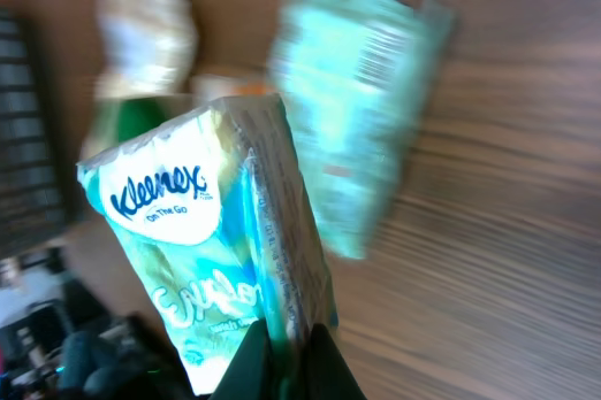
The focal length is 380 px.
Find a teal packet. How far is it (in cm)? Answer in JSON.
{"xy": [196, 193], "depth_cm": 8.4}
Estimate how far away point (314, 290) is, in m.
0.10
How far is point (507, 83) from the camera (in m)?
0.15
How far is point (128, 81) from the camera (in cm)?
30.2
